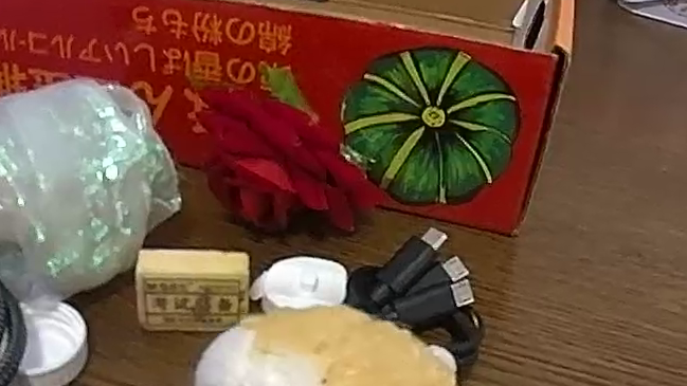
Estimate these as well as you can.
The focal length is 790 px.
If a person described the shiny wrapped ball as being to the left of the white cap at (300, 282) here, did they make an error? -> no
If I nudge the small yellow block at (191, 289) closer to the white cap at (300, 282), which way does it travel in the photo, right or left? -> right
To push the shiny wrapped ball toward the small yellow block at (191, 289), should I put my hand on the left or right side of the shiny wrapped ball, as seen from the camera? -> left
To tow the red box at (216, 73) toward the nearer side edge of the picture, do you pull it right? -> no
Measuring in pixels up from the bottom edge of the photo, is the shiny wrapped ball at a lesser height than the small yellow block at (191, 289)? -> no
In a NumPy image array indexed as img[row, col] with row 0 at the top, is the row index of the white cap at (300, 282) smaller than that of the shiny wrapped ball? -> no
